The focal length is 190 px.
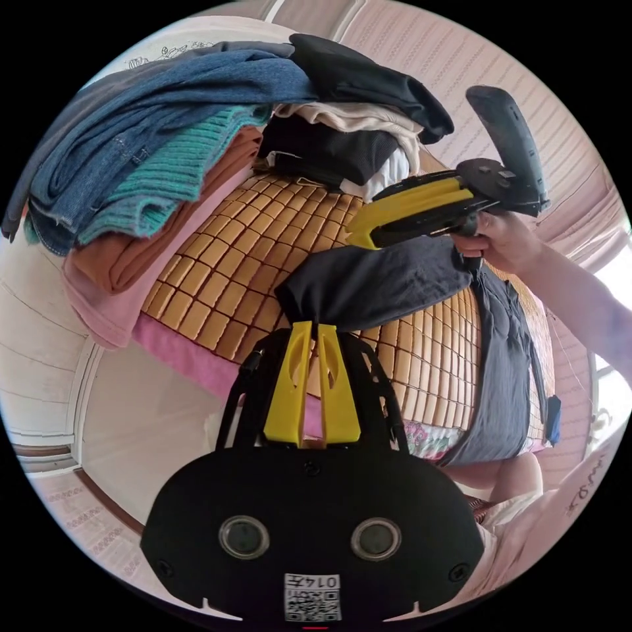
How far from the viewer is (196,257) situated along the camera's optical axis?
183mm

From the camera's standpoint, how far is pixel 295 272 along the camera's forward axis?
0.211 meters

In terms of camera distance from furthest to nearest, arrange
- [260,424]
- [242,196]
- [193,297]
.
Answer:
[242,196] → [193,297] → [260,424]

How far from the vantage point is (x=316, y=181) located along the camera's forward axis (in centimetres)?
29.3

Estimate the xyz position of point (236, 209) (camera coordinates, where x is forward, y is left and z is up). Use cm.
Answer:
(22.3, 12.2, 15.9)

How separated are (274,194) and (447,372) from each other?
0.398m

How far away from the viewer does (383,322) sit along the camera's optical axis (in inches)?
8.72

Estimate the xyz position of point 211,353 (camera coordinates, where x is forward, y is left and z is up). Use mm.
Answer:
(169, 111, -33)

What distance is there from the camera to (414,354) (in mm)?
222

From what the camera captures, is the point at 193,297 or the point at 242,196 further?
the point at 242,196

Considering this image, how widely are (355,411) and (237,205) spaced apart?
0.295 meters

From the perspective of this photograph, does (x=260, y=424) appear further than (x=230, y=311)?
No

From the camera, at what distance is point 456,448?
0.222 metres

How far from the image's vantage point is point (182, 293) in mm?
167

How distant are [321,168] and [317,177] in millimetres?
33

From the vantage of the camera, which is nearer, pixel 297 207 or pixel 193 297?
pixel 193 297

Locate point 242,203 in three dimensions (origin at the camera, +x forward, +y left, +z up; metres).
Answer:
(0.231, 0.116, 0.174)

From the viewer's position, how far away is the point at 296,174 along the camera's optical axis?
0.905 feet

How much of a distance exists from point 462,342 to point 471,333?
0.051m

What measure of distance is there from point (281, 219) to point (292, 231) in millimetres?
32

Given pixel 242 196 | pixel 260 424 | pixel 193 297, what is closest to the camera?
pixel 260 424

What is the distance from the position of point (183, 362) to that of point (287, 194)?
298 millimetres

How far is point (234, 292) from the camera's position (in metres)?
0.194
